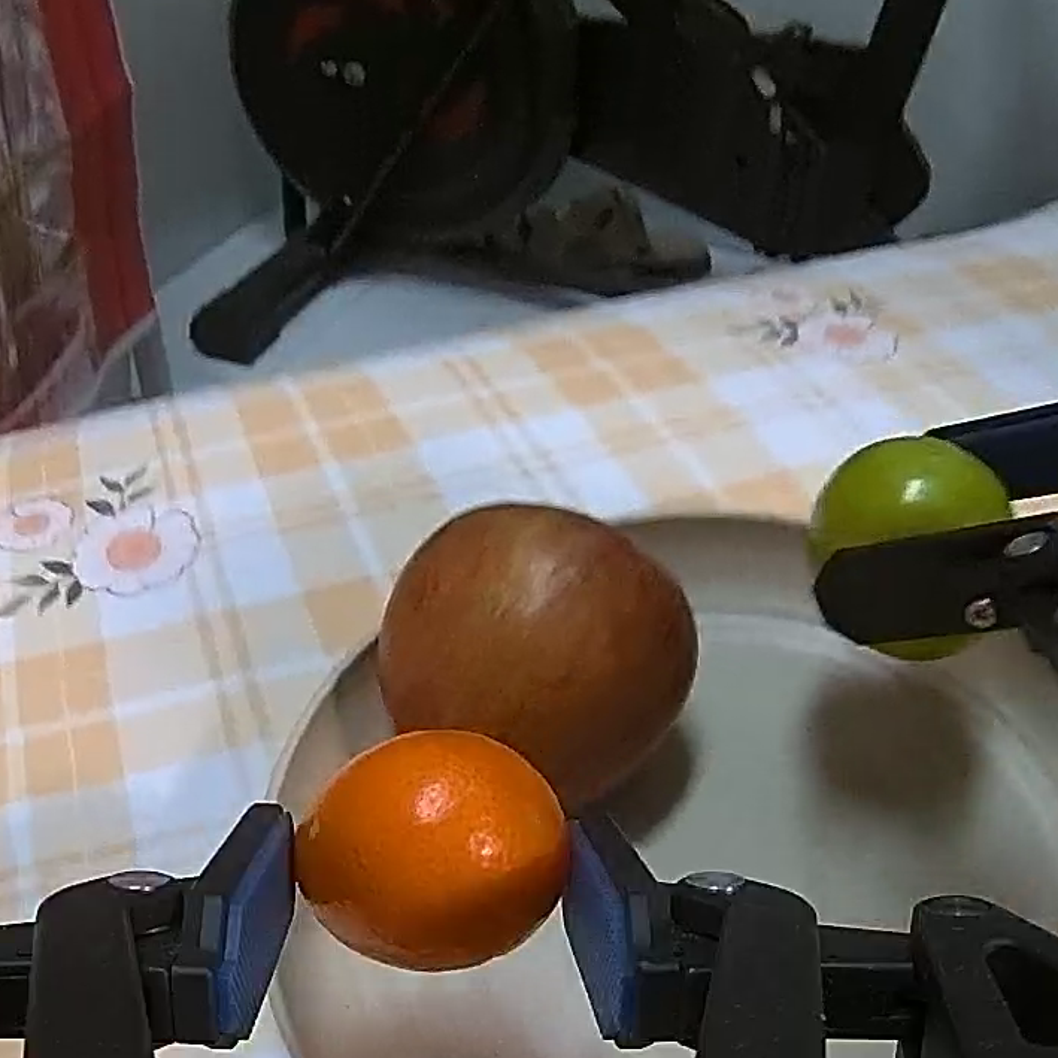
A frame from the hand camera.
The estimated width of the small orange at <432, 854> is three centimetres.
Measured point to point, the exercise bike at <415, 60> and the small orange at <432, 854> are one hundred twenty-two centimetres apart.
